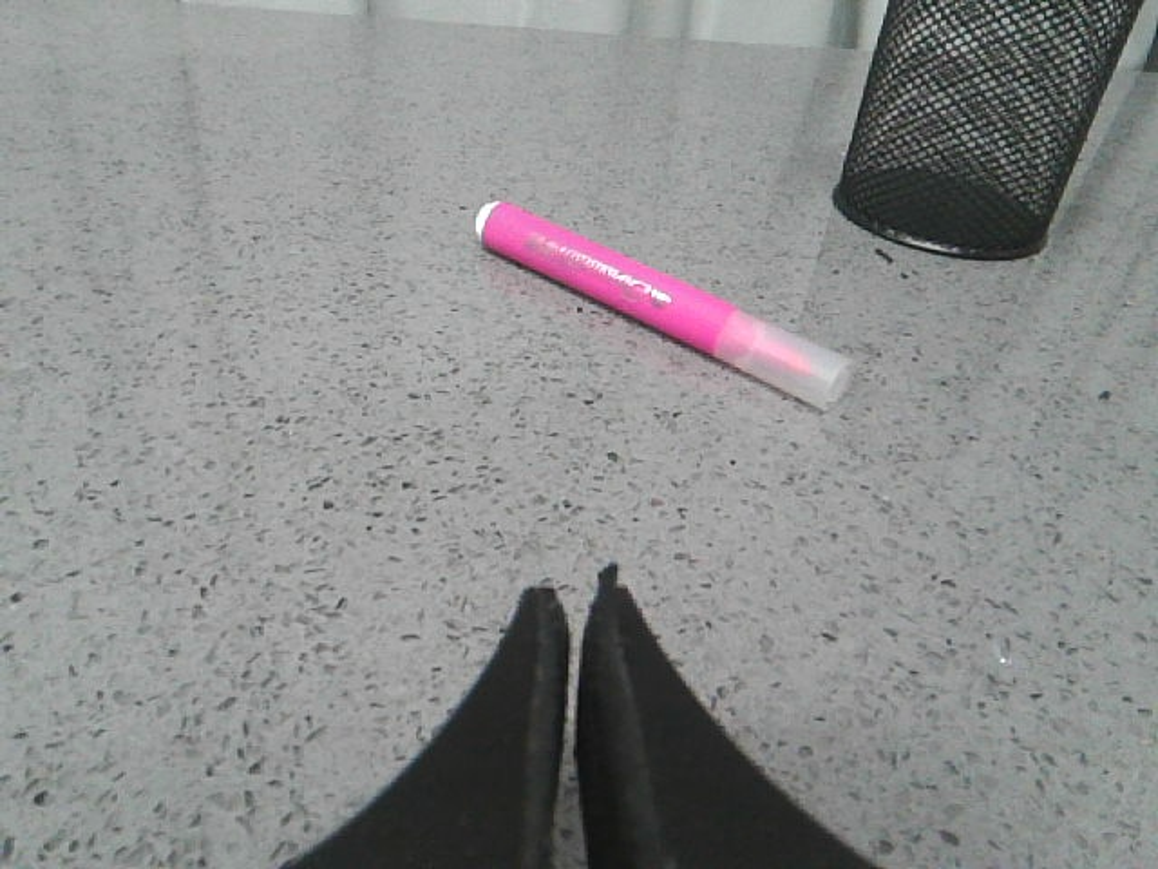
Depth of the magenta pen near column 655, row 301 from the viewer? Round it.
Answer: 0.26 m
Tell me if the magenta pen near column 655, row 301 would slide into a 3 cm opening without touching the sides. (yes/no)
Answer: yes
